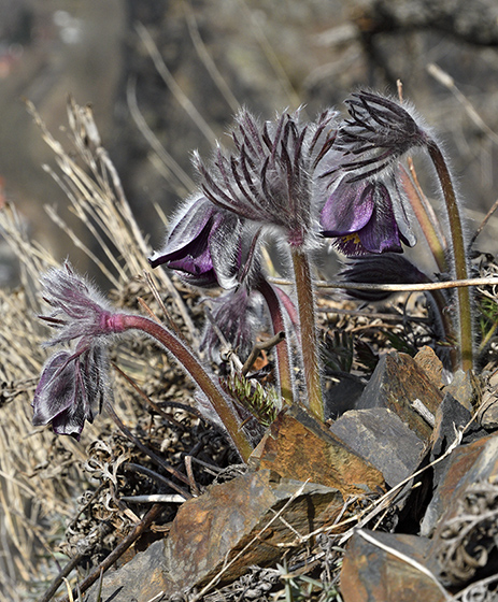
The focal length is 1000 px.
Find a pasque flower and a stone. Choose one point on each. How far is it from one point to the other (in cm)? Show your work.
Pasque flower: pixel (90, 360), depth ≈ 33.1 cm
Stone: pixel (314, 455), depth ≈ 31.0 cm
Gap across the image ≈ 7.8 cm
Depth gap = 33.1 − 31.0 = 2.1 cm
Straight-line distance = √(gap across the image² + depth gap²) = √(7.8² + 2.1²) = 8.1 cm
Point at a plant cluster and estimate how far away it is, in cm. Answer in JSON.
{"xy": [230, 246], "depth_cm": 32.5}
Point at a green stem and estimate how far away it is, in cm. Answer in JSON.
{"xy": [457, 254], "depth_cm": 35.1}
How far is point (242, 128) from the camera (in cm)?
31.6
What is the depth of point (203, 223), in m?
0.32
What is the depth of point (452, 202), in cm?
34.9
